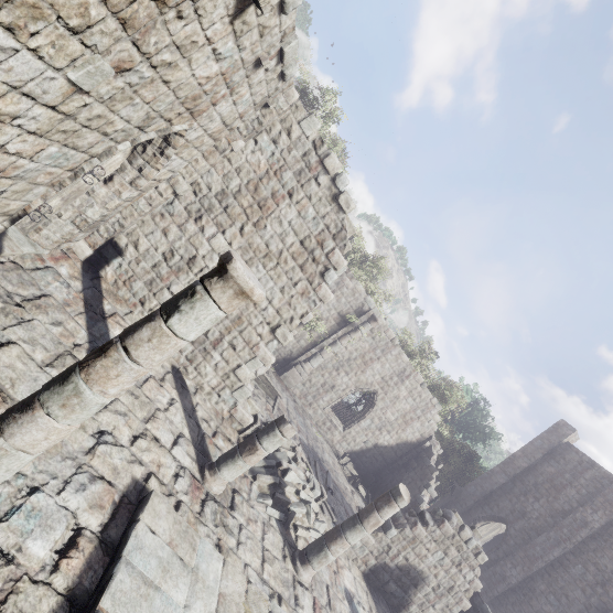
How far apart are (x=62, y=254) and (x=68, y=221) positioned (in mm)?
1170

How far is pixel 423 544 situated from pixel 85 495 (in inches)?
467

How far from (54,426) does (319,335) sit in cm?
1722

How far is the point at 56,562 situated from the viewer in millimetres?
4264

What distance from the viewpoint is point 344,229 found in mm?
9954

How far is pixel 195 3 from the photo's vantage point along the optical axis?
4320mm

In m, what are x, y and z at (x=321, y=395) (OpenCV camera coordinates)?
(0.94, 5.41, 21.28)

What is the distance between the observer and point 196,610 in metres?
5.09

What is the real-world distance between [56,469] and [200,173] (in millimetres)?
7075

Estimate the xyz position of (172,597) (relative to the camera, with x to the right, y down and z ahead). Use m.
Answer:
(-1.87, 4.07, 4.91)

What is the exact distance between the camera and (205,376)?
34.3 ft

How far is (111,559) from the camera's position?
4.76 metres

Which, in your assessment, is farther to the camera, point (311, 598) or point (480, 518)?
point (480, 518)

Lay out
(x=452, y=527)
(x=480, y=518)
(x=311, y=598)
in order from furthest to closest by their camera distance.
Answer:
(x=480, y=518) > (x=452, y=527) > (x=311, y=598)

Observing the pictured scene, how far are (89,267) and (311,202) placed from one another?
6.00 metres

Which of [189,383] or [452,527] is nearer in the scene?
[189,383]

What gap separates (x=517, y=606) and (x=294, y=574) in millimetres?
20240

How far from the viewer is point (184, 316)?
3.60 m

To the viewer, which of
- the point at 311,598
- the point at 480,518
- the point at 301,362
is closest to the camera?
the point at 311,598

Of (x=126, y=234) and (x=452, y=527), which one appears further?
(x=452, y=527)

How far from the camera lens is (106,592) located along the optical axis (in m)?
4.19

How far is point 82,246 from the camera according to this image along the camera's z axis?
901 cm

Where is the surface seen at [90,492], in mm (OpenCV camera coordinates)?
(-3173, 2750, 5270)
